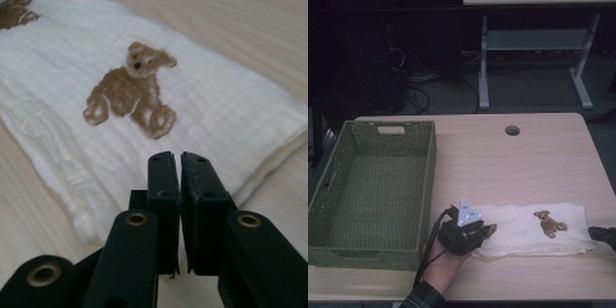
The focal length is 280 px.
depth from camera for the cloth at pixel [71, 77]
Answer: 20 cm.
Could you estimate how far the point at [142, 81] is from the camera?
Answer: 19 cm.
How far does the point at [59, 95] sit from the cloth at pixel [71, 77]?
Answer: 2 cm.
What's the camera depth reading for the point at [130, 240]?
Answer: 6 cm.
